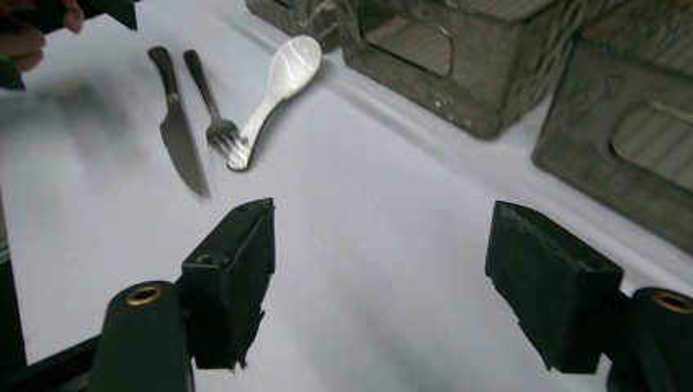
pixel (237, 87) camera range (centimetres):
30.4
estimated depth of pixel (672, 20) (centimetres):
22.9
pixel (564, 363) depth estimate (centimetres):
7.0
